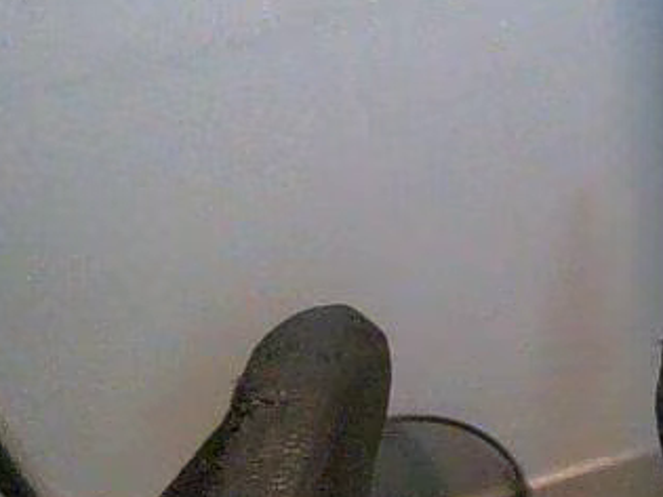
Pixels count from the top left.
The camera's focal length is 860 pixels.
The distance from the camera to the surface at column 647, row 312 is 85.3cm.
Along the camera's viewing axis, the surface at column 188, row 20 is 69.0cm out.
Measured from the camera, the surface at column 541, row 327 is 84.7cm away.
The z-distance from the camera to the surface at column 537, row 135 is 76.6cm.
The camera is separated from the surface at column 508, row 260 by 81.5cm.
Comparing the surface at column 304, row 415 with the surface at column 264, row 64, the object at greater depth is the surface at column 264, row 64.
